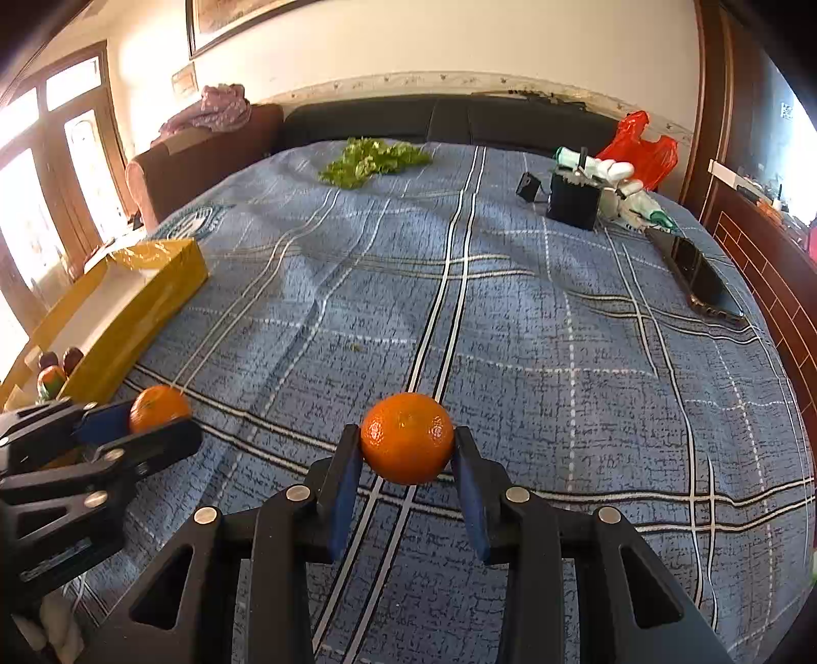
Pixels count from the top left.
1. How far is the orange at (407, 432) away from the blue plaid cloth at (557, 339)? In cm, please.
11.9 centimetres.
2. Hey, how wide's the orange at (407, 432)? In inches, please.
1.2 inches.
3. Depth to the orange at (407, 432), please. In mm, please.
101 millimetres.
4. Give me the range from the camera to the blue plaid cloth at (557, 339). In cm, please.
17.0 centimetres.
